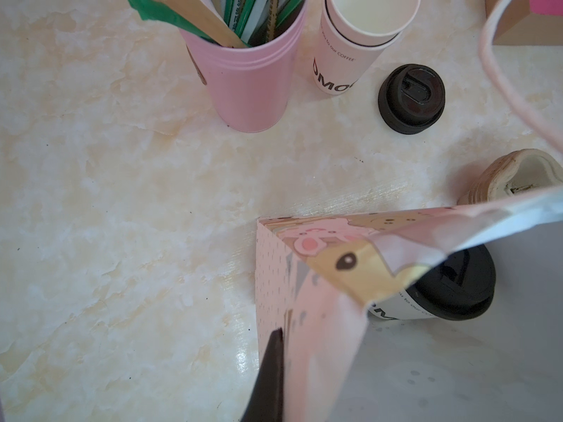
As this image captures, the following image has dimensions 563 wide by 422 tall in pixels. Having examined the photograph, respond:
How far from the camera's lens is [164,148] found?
315mm

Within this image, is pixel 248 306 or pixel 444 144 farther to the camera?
pixel 444 144

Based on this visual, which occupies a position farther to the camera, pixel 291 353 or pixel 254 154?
pixel 254 154

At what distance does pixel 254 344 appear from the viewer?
0.32 metres

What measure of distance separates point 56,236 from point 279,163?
11.76 inches

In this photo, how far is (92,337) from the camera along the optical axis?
300 millimetres

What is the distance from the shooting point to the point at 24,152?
11.89 inches

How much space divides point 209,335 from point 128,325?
102 mm

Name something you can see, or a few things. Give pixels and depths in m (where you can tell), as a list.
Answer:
- cup (411,309)
- spare black lid (413,96): 0.315 m

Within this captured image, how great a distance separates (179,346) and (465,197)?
430 millimetres

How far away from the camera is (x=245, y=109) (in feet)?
0.86

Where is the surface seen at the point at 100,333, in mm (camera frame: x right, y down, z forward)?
(-227, 144, 301)

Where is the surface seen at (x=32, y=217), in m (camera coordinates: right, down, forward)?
(-0.315, 0.007, 0.300)

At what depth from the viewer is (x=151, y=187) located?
1.025 feet

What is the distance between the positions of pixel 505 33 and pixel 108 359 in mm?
681

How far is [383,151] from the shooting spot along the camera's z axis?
33.9cm

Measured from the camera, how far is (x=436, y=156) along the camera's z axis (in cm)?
34.4
